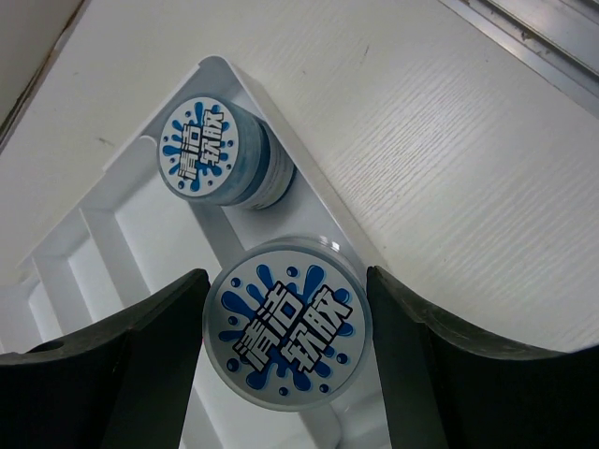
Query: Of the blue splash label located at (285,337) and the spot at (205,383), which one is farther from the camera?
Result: The spot at (205,383)
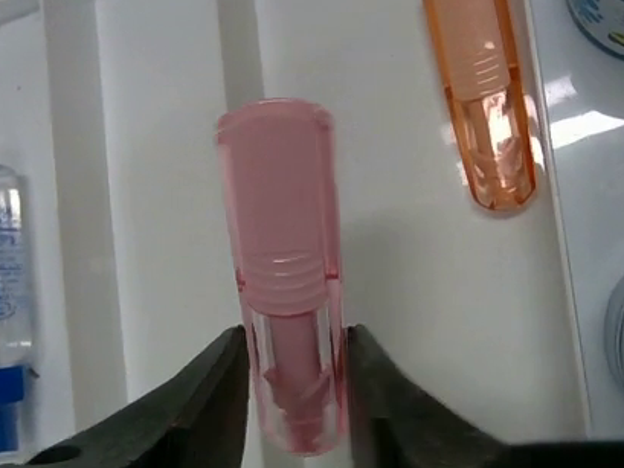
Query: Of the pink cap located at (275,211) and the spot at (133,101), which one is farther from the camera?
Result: The spot at (133,101)
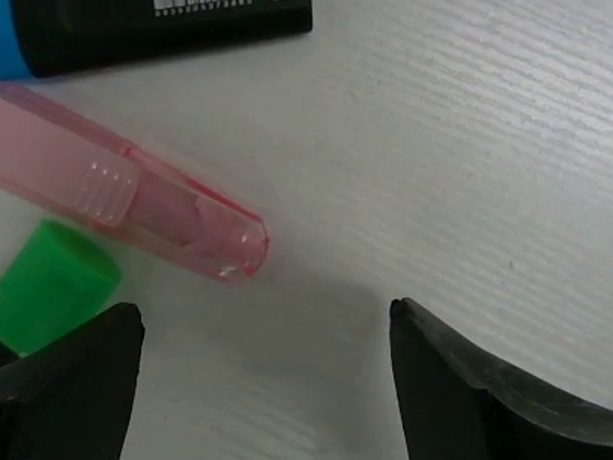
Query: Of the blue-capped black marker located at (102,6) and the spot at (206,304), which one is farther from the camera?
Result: The spot at (206,304)
